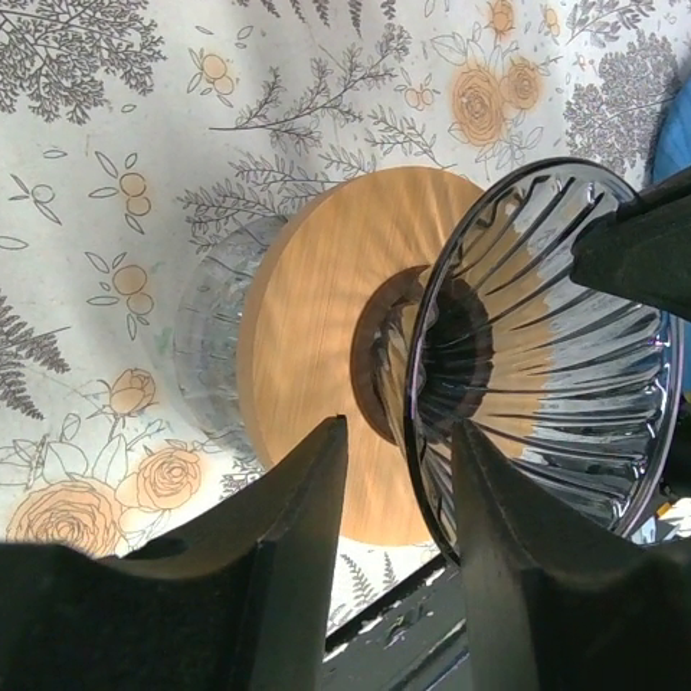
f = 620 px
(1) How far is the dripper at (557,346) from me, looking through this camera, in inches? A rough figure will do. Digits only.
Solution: 8
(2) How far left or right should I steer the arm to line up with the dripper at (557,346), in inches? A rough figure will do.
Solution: 2 right
